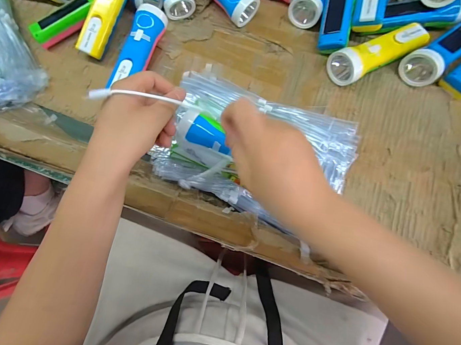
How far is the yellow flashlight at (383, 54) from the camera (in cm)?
40.7
